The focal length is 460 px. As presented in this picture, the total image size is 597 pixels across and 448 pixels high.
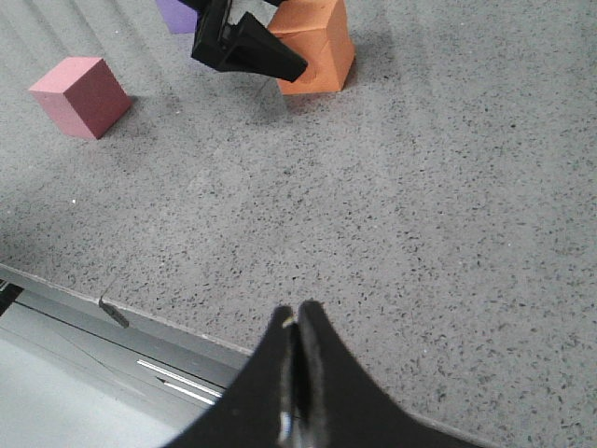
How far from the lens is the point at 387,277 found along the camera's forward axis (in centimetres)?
27.8

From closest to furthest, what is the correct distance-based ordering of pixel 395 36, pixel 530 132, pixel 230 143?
1. pixel 530 132
2. pixel 230 143
3. pixel 395 36

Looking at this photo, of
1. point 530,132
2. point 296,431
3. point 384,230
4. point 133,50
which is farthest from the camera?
point 133,50

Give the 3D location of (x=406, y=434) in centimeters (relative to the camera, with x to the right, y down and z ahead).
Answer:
(1.5, 3.0, 6.3)

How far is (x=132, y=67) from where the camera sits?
0.569 meters

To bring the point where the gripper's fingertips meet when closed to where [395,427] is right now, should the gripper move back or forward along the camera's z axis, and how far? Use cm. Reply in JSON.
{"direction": "back", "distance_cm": 5.2}

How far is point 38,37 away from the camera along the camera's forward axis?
2.403 ft

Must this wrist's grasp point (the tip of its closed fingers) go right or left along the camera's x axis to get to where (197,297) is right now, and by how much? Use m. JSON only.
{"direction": "left", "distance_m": 0.069}

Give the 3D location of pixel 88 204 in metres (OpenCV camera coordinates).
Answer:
(-0.184, -0.007, 0.410)

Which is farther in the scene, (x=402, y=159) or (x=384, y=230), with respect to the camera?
(x=402, y=159)

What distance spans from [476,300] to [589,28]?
0.276 m

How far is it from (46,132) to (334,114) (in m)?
0.335

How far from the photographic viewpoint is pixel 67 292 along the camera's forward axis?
0.347 m

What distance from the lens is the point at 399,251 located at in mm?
288

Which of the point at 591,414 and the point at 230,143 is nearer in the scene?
the point at 591,414

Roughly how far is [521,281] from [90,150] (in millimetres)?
410

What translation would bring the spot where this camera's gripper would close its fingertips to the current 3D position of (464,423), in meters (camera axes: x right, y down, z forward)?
(0.076, 0.066, 0.099)

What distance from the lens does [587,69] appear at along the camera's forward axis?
34.9cm

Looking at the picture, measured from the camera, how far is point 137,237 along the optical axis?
0.364 metres

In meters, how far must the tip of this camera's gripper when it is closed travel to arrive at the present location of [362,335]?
0.150

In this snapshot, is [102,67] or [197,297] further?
[102,67]

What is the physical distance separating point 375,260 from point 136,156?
0.267m

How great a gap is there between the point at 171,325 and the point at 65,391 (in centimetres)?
103.4

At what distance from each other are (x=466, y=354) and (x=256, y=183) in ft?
0.660

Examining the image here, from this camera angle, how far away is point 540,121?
0.327m

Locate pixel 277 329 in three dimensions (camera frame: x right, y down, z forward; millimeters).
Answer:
(-4, 25, 97)

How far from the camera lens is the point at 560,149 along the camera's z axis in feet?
1.004
